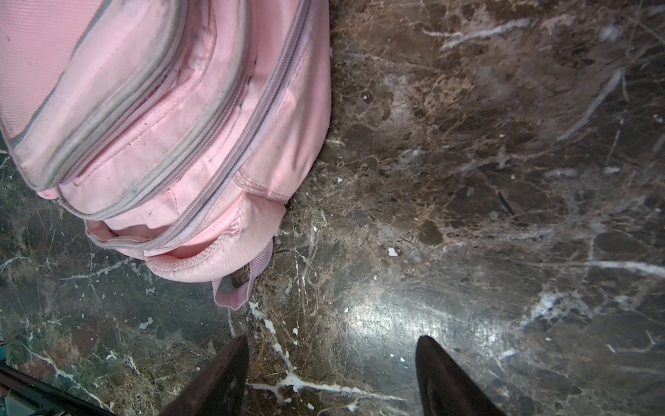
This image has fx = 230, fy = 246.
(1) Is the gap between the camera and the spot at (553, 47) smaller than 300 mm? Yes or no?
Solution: yes
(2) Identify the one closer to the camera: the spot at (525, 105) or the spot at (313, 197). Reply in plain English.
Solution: The spot at (525, 105) is in front.
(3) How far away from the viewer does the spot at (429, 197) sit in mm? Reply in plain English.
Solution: 168 mm from the camera.
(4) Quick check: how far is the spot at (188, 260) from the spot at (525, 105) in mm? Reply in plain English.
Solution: roughly 254 mm
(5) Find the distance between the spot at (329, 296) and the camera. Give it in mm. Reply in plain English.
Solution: Depth: 202 mm.
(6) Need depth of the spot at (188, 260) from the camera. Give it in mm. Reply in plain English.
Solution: Somewhere near 182 mm.
